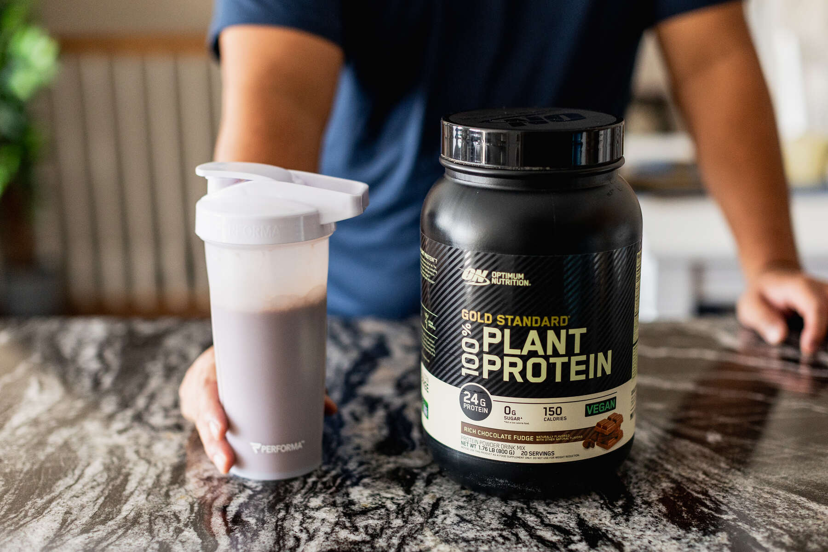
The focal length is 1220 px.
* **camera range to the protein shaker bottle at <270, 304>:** 84.7 cm
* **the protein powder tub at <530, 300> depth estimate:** 79.8 cm
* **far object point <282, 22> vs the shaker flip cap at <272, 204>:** point <282, 22>
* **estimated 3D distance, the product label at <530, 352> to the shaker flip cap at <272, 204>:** 20.0 cm
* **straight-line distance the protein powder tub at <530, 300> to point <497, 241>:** 4.5 cm
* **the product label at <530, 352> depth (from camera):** 80.8 cm
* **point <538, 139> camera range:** 78.1 cm
